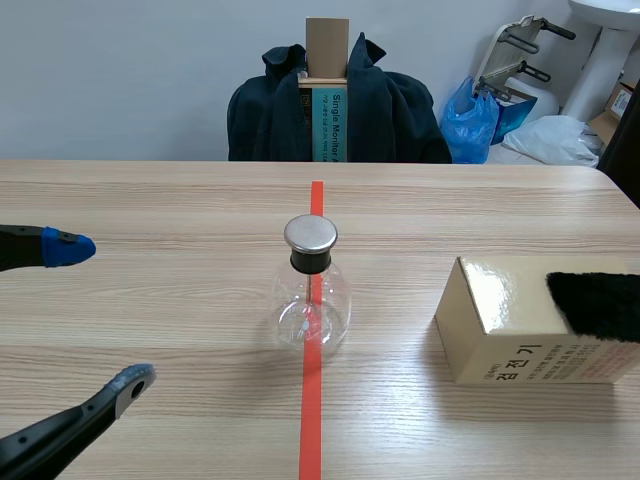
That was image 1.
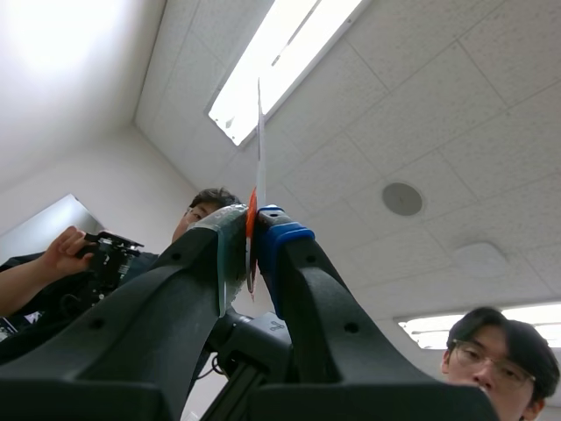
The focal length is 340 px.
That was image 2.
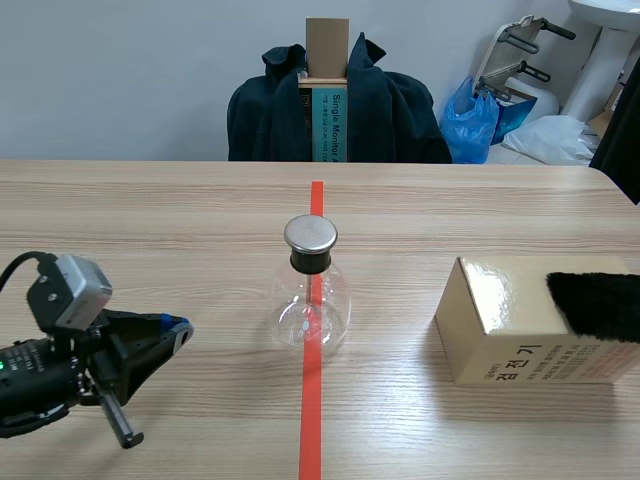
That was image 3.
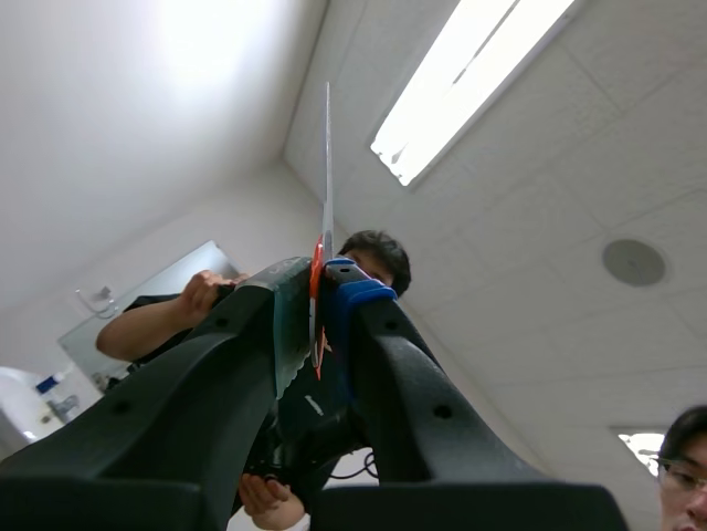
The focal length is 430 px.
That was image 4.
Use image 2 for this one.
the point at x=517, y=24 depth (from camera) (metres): 1.00
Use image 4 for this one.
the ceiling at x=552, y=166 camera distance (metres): 1.43
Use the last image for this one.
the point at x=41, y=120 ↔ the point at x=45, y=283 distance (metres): 1.02
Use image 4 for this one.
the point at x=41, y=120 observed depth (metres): 1.23
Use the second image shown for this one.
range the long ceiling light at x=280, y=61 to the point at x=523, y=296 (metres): 1.57
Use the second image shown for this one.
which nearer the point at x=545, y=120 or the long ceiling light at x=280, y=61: point at x=545, y=120
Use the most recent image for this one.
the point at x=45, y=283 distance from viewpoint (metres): 1.94
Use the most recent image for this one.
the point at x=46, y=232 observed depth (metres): 1.66
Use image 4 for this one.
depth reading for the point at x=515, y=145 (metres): 1.47
